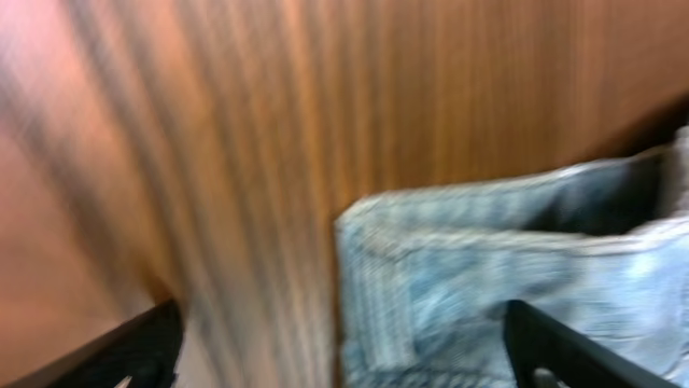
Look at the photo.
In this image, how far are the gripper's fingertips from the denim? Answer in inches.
about 2.5 inches
